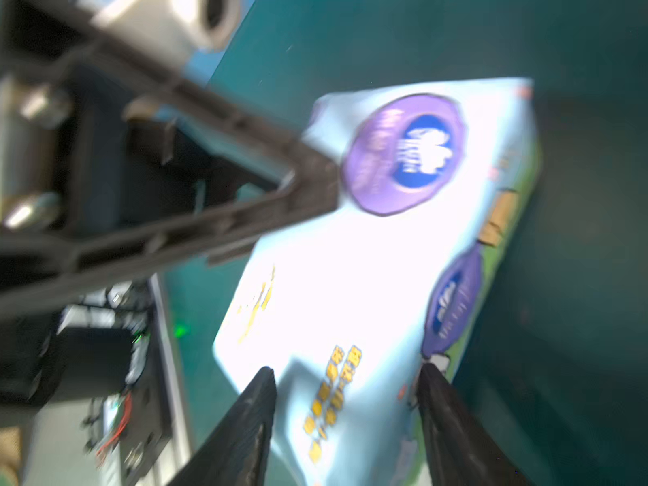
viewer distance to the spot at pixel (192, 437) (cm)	22.6
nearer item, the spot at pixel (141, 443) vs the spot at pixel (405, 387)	spot at pixel (405, 387)
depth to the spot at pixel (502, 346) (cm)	11.2
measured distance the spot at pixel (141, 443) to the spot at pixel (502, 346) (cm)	29.2
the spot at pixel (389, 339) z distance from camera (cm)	8.2
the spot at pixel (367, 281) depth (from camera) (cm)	9.1
